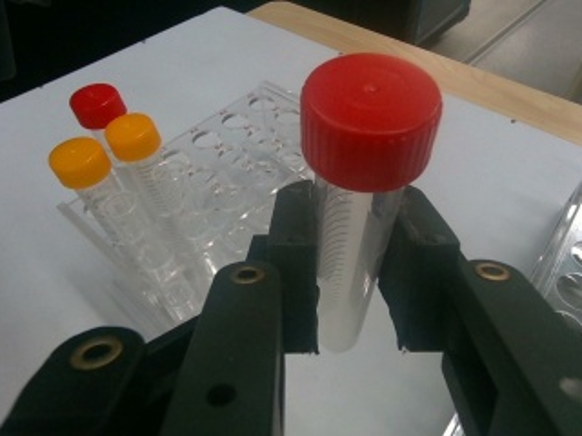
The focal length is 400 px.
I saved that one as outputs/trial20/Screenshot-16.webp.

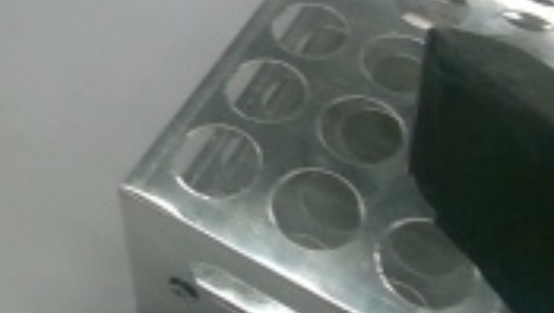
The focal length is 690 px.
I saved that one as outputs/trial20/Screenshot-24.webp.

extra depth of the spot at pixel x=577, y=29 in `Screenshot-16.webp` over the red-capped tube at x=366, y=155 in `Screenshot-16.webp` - 1.865m
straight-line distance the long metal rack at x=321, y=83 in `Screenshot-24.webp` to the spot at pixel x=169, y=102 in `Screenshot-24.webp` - 0.097m
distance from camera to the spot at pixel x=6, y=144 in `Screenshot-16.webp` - 0.365m
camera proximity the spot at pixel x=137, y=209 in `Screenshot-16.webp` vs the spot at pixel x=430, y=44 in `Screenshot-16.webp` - The spot at pixel x=137, y=209 in `Screenshot-16.webp`
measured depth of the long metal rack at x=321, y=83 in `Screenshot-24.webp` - 0.170m
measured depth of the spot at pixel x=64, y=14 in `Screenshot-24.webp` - 0.271m
